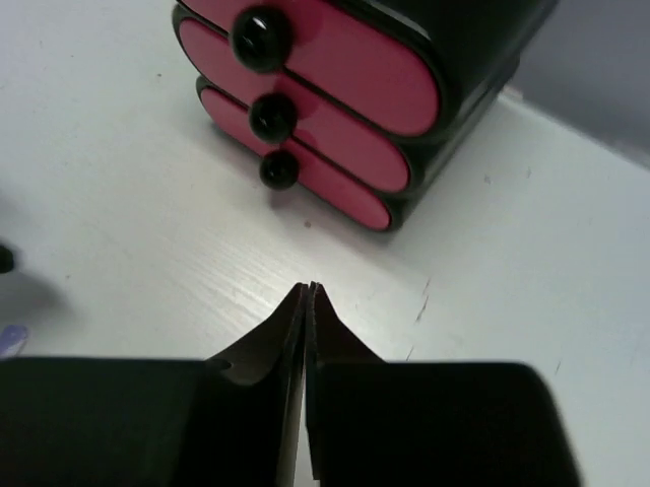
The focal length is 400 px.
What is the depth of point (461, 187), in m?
0.339
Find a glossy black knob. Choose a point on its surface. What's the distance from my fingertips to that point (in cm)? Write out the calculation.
Where the fingertips would meet: pixel (308, 293), depth ≈ 14.9 cm
Glossy black knob: pixel (260, 35), depth ≈ 18.1 cm
Ahead = object depth - fingertip depth = 18.1 - 14.9 = 3.2 cm
Right of the fingertips ≈ -2.3 cm
Down from the fingertips ≈ -11.5 cm
Distance = √(ahead² + right² + down²) = √(3.2² + (-2.3)² + (-11.5)²) = 12.2 cm
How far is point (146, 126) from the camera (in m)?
0.349
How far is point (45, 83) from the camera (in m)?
0.362
